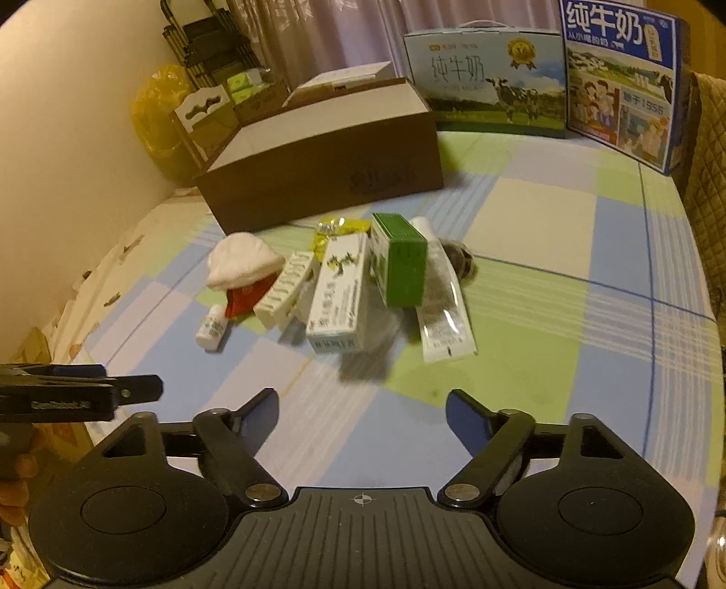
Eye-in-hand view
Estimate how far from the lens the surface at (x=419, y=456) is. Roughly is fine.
The camera is 23cm from the surface at (x=419, y=456).

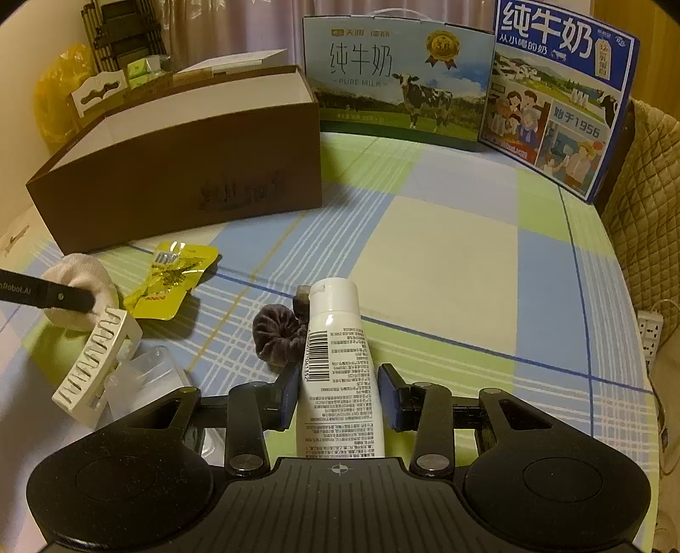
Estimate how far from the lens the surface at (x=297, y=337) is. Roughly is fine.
The camera is 20cm from the surface at (x=297, y=337).

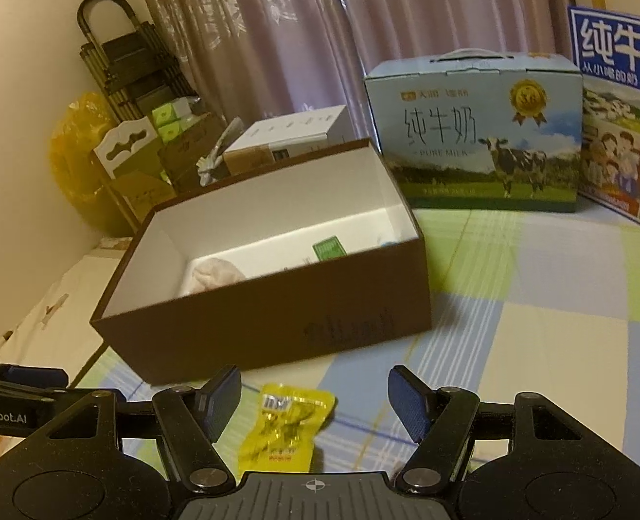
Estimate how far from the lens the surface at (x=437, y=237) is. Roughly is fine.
The camera is 46cm from the surface at (x=437, y=237).

